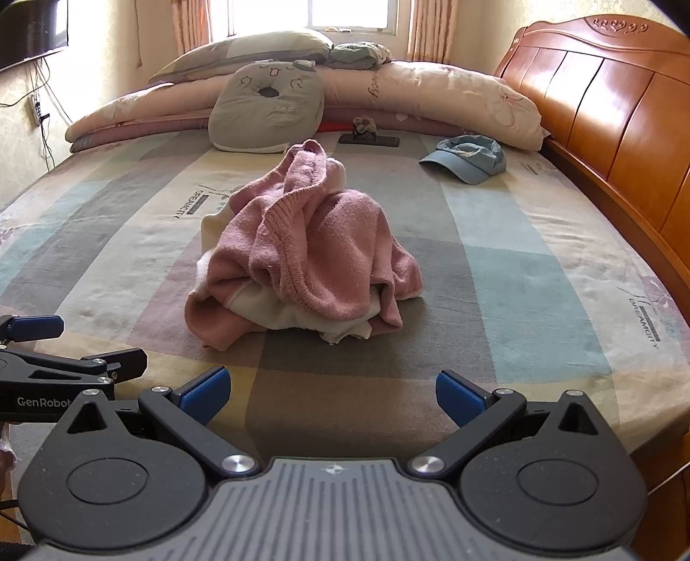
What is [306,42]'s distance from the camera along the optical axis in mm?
787

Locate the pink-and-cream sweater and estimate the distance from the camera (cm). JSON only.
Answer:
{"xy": [302, 255], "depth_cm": 23.0}

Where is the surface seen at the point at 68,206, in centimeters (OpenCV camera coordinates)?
(-67.8, -22.9, 58.4)

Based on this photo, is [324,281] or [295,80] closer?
[324,281]

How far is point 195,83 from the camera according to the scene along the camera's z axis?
861mm

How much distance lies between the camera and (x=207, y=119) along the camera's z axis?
91.9 cm

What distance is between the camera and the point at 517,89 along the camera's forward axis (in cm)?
107.5

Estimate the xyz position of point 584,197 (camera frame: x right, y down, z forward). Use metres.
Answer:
(0.682, -0.271, 0.650)

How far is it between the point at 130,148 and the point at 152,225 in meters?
0.668

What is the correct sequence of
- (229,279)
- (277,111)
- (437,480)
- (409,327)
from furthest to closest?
(277,111) > (409,327) > (229,279) > (437,480)

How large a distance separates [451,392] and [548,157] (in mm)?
1149

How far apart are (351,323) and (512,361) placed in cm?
18.1

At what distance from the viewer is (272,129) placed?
2.293 feet

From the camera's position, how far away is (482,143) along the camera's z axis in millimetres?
701

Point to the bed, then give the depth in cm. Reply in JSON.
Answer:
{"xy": [539, 268], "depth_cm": 41.7}

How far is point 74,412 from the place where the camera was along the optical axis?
0.198 ft

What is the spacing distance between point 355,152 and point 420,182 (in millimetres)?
207

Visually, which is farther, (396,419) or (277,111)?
(277,111)

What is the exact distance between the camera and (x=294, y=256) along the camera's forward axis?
0.218 meters
